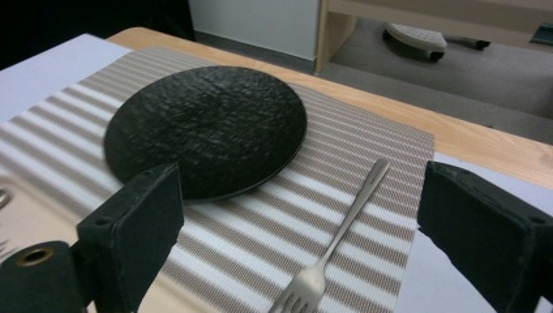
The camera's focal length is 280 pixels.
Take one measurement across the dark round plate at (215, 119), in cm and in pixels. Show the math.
True span ≈ 20.0 cm
Opposite edges: (106, 154), (306, 114)
Apparent span = √((306 − 106)² + (154 − 114)²) = 204 px
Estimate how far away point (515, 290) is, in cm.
6.5
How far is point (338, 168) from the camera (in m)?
0.281
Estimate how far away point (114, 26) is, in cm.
106.7
